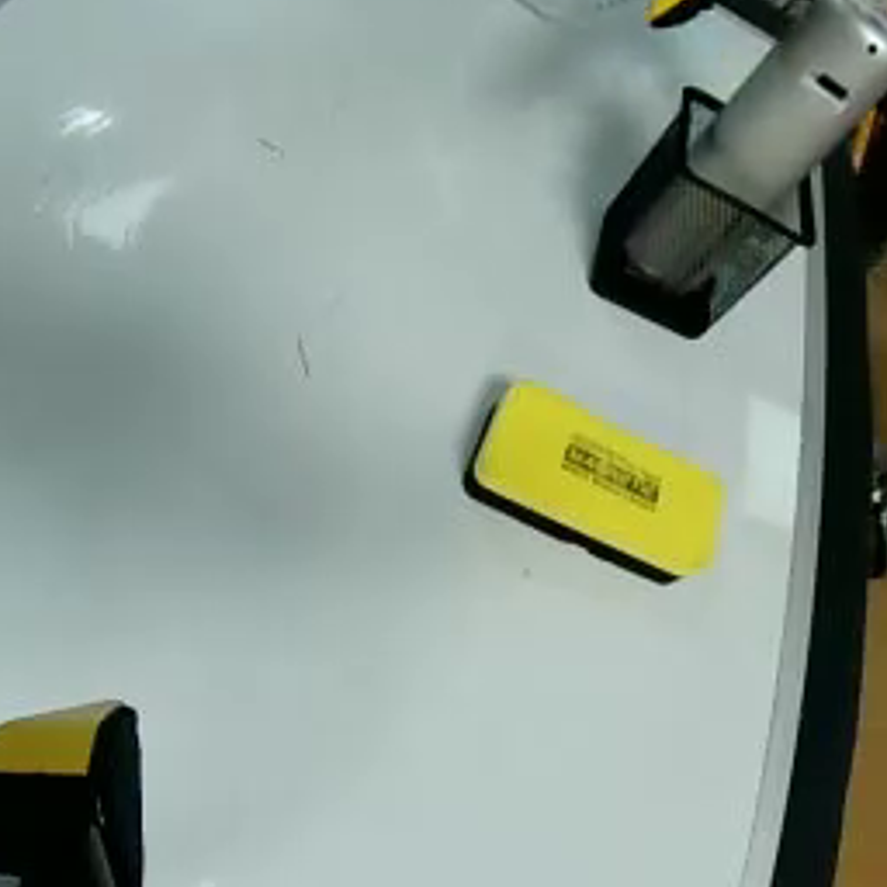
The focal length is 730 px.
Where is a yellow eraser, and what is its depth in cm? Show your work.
Position in the image: (569, 472)
Edge pixels: (487, 430), (716, 545)
Size in the image = sqrt((716 - 487)^2 + (545 - 430)^2) = 256 px
Real size: about 11.4 cm
Depth = focal length * real size / size in the image = 730 * 11.4 / 256 = 32.5 cm
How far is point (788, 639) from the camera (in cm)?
33.8
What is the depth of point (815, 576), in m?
0.362
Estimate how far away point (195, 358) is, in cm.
28.1
